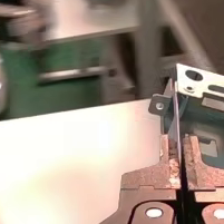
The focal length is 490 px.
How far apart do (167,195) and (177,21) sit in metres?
0.655

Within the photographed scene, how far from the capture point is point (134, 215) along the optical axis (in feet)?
0.374

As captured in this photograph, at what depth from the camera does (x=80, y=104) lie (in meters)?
2.236

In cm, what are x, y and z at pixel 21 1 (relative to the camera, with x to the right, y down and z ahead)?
(-5.6, -6.9, 31.5)

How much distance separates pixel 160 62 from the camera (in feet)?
3.814

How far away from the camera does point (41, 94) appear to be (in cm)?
236.8

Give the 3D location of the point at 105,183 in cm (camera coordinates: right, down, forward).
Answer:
(-0.9, 11.0, 74.7)

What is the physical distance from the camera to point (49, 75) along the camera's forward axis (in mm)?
2447

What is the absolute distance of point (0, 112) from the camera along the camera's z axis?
219.8 centimetres

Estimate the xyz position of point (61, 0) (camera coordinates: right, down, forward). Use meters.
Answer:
(-0.144, -0.324, 1.463)

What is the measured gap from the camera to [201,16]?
732 mm

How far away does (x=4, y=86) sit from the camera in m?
2.282

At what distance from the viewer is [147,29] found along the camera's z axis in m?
1.116

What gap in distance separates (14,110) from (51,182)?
1559 millimetres
